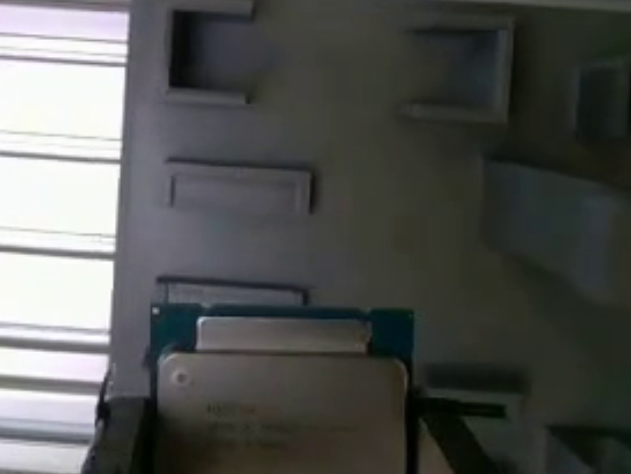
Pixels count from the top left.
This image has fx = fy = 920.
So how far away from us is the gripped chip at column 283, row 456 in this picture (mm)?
The depth of the gripped chip at column 283, row 456 is 160 millimeters.

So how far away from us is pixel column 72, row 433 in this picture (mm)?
The depth of pixel column 72, row 433 is 379 millimeters.

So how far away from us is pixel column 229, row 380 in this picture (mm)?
The depth of pixel column 229, row 380 is 158 millimeters.

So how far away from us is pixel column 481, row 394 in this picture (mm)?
The depth of pixel column 481, row 394 is 371 millimeters.

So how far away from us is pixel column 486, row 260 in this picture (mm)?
The depth of pixel column 486, row 260 is 378 millimeters.

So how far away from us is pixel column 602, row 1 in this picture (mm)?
The depth of pixel column 602, row 1 is 373 millimeters.

